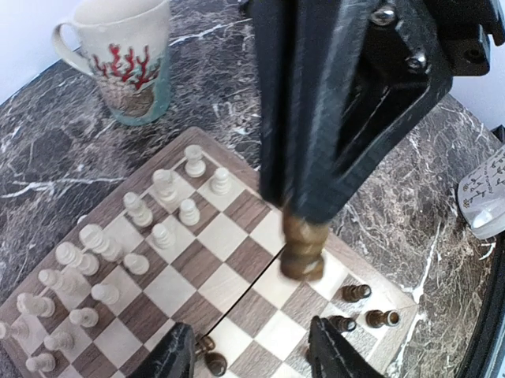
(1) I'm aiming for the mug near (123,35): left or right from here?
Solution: left
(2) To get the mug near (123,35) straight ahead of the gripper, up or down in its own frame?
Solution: up
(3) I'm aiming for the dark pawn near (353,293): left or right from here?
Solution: right
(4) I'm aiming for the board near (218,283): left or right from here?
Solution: left
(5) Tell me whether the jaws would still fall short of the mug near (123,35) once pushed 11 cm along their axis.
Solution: yep
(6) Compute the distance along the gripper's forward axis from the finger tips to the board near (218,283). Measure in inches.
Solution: around 3.6 in
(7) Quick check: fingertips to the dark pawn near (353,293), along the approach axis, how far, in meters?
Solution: around 0.082 m
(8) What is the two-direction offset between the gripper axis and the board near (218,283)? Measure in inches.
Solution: left 0.9 in / down 2.4 in
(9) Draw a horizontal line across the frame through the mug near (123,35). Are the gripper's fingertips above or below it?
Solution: below
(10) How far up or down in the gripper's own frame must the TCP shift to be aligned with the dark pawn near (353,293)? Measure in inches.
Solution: down 2.7 in
